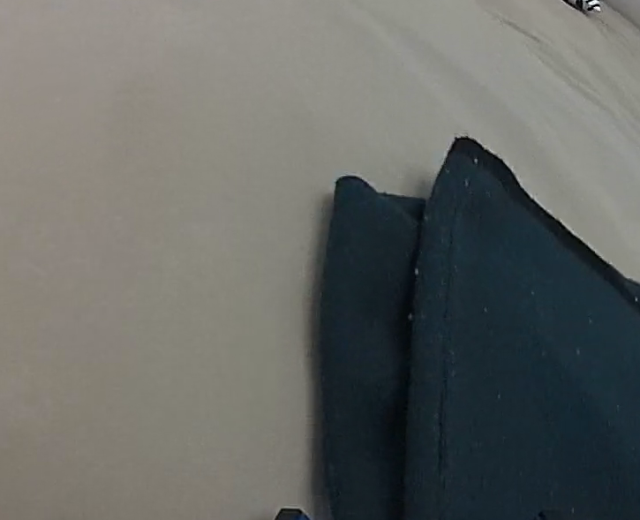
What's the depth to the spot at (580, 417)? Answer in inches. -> It's about 6 in away.
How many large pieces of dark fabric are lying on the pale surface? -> Just one
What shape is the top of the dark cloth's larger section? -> It rises to a pointed corner.
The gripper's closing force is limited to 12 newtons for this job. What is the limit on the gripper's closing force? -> The closing force is limited to 12 newtons.
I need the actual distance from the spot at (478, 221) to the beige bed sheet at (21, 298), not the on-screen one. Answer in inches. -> 6 in or so.
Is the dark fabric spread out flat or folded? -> It is folded over in layers.
